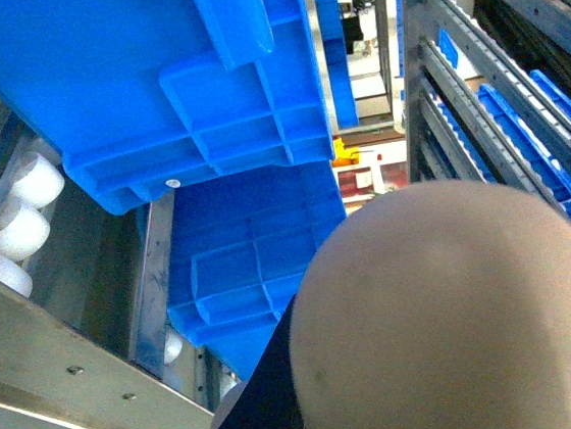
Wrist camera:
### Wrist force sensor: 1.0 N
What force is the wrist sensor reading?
1.0 N

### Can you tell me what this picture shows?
It is a tilted close-up view of blue plastic bins among metal rails with white rollers, with a large, blurry, pale rounded object in the foreground.

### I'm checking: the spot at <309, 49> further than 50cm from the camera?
No.

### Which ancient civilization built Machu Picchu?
Machu Picchu was built by the Inca, in the 15th century.

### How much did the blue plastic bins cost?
The photo doesn't show what the bins cost, so I can't tell.

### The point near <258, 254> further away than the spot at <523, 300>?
Yes.

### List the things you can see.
Blue plastic bins, metal rails, white rollers, a large pale rounded object

